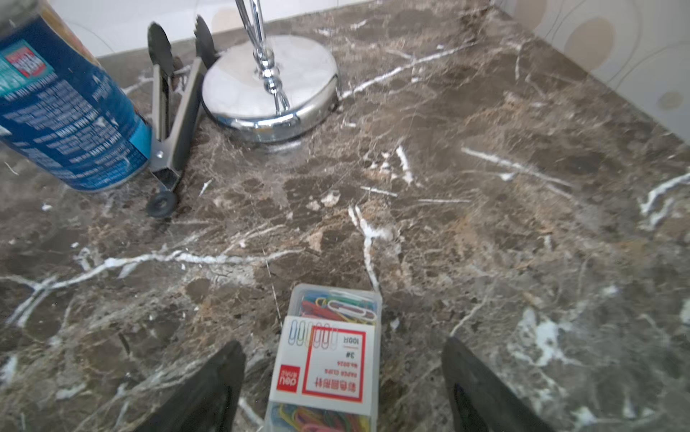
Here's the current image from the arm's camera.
From the jaws, how far left or right is the tin can at (x=70, y=120)? Roughly is fine. Spell it out.
Answer: eight inches left
up or down in the picture so the gripper points at the tin can at (x=70, y=120)
Answer: up
How far away from the viewer does the tin can at (x=70, y=120) sit? Roughly is fine. Spell it out.
Answer: seven inches
